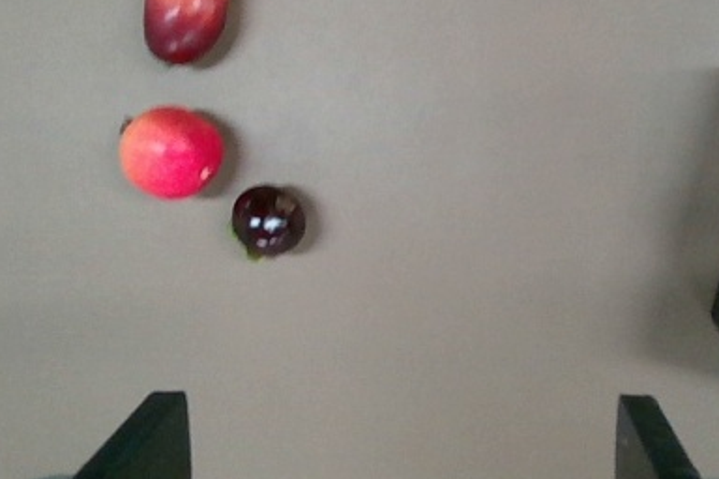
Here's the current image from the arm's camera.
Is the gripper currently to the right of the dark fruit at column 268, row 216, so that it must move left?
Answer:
yes
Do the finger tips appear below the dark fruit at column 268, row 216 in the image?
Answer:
yes
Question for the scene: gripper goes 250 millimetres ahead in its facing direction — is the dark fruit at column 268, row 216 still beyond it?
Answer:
yes
